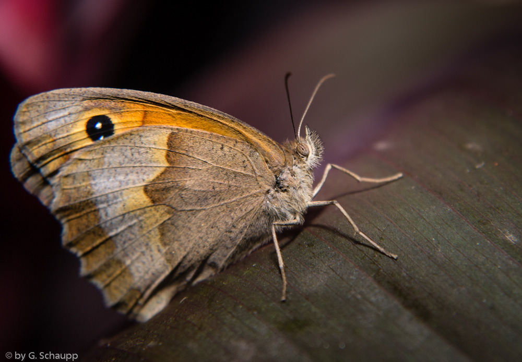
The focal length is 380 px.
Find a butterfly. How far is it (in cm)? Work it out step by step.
Pixel: (162, 187)
Edge pixels: (11, 164), (394, 255)
Size in the image = sqrt((394 - 11)^2 + (255 - 164)^2) = 394 px
Physical size: about 3.1 cm
Depth = focal length * physical size / size in the image = 380 * 3.1 / 394 = 3.0 cm
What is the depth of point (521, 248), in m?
0.022
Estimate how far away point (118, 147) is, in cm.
2.9
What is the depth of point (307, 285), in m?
0.024
